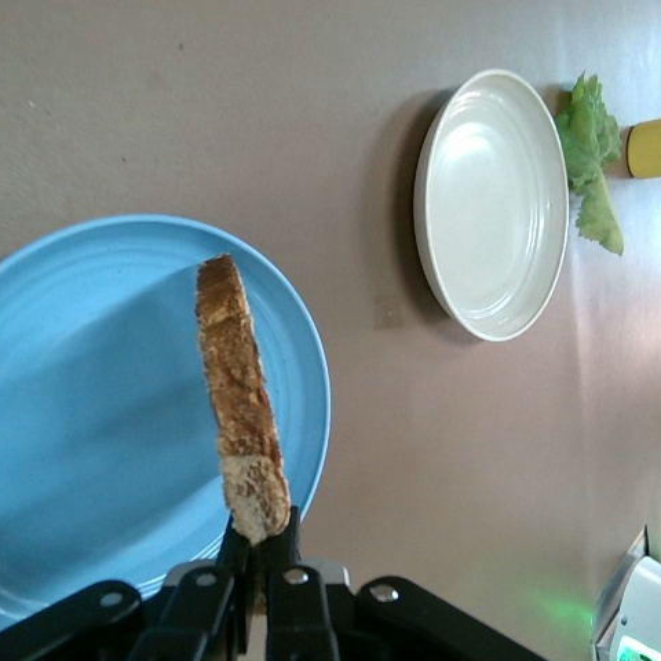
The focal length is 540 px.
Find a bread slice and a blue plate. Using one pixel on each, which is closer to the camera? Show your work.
Bread slice: pixel (256, 485), depth ≈ 13.7 cm
Blue plate: pixel (51, 467), depth ≈ 22.1 cm
Compare the depths: 13.7 < 22.1
Closer: bread slice
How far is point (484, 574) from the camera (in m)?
0.474
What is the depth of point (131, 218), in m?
0.227
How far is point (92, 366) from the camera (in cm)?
23.1
